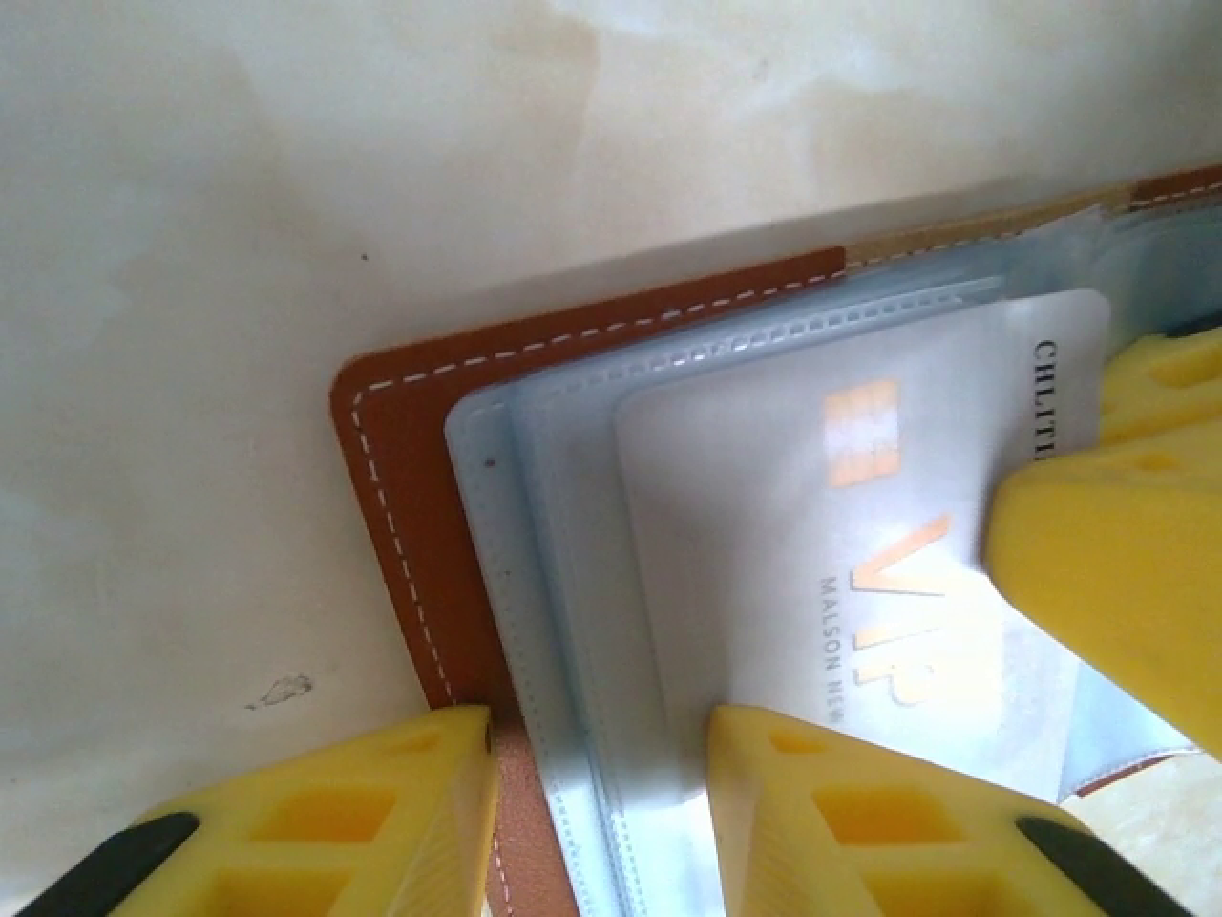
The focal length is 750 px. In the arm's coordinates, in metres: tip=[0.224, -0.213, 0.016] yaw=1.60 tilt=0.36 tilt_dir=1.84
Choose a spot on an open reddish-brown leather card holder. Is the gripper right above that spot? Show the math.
Open reddish-brown leather card holder: at (413, 499)
Where the gripper would land: (604, 739)
Error right in the image ≈ -0.020 m
Error up in the image ≈ 0.033 m
Image right, in the arm's axes = (cos(yaw), sin(yaw)) = (cos(1.60), sin(1.60)) = (-0.029, 1.000)
Image up, in the arm's axes = (-sin(yaw), cos(yaw)) = (-1.000, -0.029)
Move = error right × image right + error up × image up = -0.020 × (-0.029, 1.000) + 0.033 × (-1.000, -0.029) = (-0.032, -0.021) m
Target = tip + move = (0.224, -0.213) + (-0.032, -0.021) = (0.192, -0.234) m
Length of the move = √((-0.032)² + (-0.021)²) = 0.038 m
Lined up (within 0.02 m)? 0.038 ≥ 0.02, so no
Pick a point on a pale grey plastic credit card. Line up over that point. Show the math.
Pale grey plastic credit card: at (841, 572)
Where the gripper would land: (604, 739)
Error right in the image ≈ 0.028 m
Error up in the image ≈ 0.021 m
Image right, in the arm's axes = (cos(yaw), sin(yaw)) = (cos(1.60), sin(1.60)) = (-0.029, 1.000)
Image up, in the arm's axes = (-sin(yaw), cos(yaw)) = (-1.000, -0.029)
Move = error right × image right + error up × image up = 0.028 × (-0.029, 1.000) + 0.021 × (-1.000, -0.029) = (-0.022, 0.027) m
Target = tip + move = (0.224, -0.213) + (-0.022, 0.027) = (0.202, -0.186) m
Length of the move = √((-0.022)² + 0.027²) = 0.035 m
Lined up before moving (within 0.02 m)? 0.035 ≥ 0.02, so no
